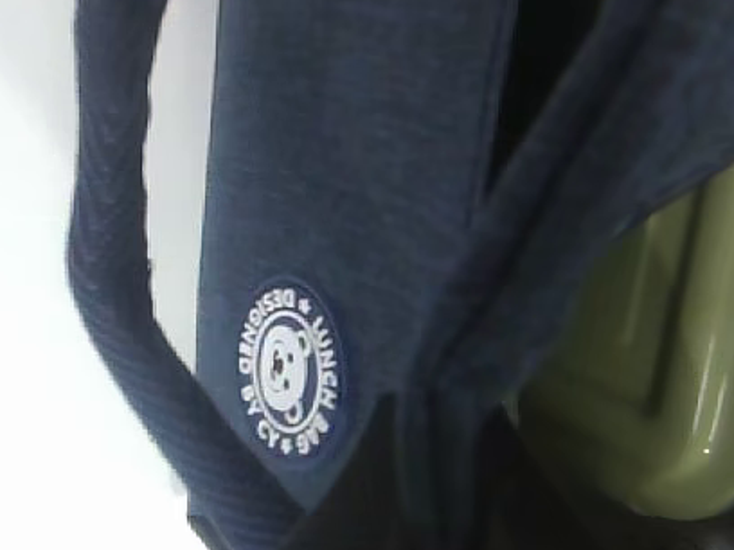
**Question:** In three-dimensional space, how far apart are point column 51, row 268 and point column 166, row 545?
a. 93 mm b. 153 mm
**Answer:** a. 93 mm

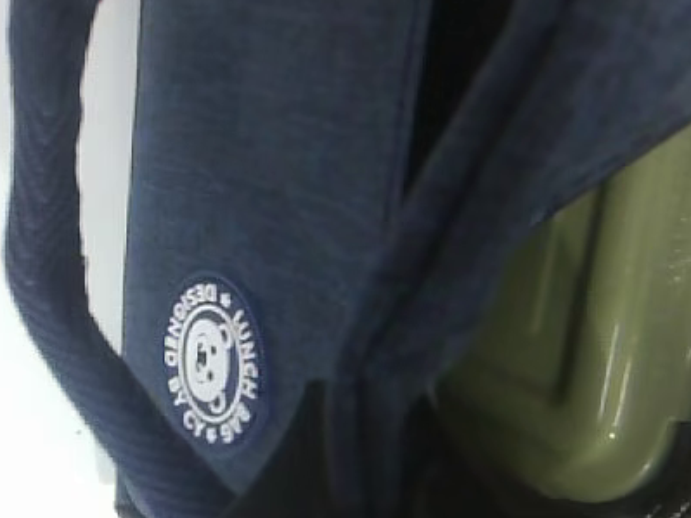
**Question:** In three-dimensional space, how far apart are point column 12, row 167 and point column 428, row 489?
a. 102 mm b. 181 mm c. 57 mm d. 32 mm
**Answer:** b. 181 mm

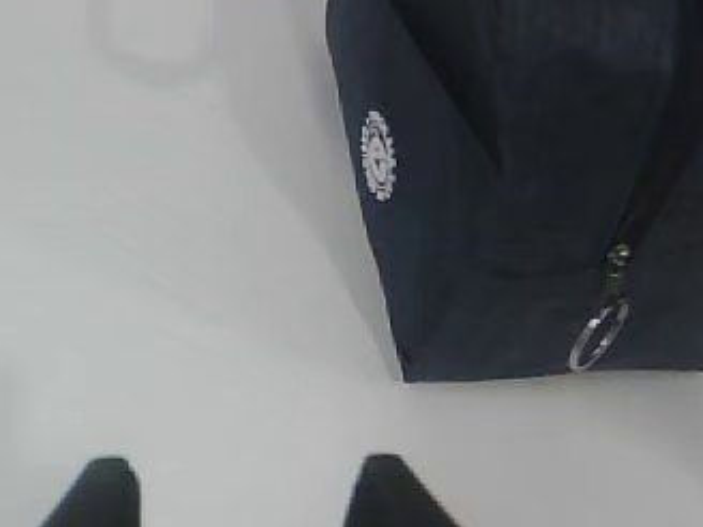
**Question:** In three-dimensional space, how far apart are point column 517, row 54 and the bag @ column 566, row 56? (Unit: millimeters) Roughly is fine.
**Answer:** 13 mm

